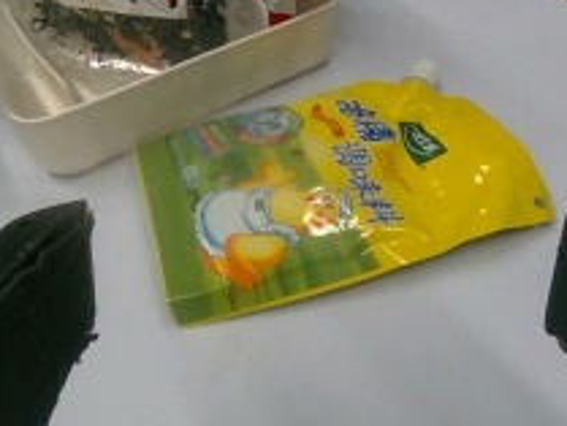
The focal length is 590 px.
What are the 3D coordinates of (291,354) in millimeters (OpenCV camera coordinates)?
(3, 62, 261)

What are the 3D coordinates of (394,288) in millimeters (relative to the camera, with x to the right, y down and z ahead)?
(52, 36, 281)

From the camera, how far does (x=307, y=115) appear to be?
1.136 feet

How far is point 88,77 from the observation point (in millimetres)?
398

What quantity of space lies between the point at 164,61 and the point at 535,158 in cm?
23.1

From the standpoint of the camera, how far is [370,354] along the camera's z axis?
0.850ft

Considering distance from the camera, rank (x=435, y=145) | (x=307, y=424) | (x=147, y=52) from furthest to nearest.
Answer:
(x=147, y=52) → (x=435, y=145) → (x=307, y=424)

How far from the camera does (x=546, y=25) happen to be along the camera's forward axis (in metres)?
0.434

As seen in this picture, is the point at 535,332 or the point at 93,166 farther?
the point at 93,166

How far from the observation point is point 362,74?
40.6 cm

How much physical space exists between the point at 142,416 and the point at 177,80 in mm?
189

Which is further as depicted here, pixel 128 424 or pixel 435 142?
pixel 435 142

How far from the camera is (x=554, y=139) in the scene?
349 mm

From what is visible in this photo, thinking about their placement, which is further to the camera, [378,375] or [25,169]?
[25,169]

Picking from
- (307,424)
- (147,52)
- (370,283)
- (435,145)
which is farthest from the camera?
(147,52)

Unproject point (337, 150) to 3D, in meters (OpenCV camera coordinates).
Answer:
(0.029, -0.034, 0.319)

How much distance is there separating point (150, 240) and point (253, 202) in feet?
0.203

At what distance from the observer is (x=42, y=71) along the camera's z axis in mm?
399

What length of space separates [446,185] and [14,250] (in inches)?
10.29

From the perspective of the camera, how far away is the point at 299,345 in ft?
0.866

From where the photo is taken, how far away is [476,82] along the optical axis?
391 millimetres

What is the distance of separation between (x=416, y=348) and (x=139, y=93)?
0.202 metres

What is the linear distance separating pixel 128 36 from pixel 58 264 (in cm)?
32.1
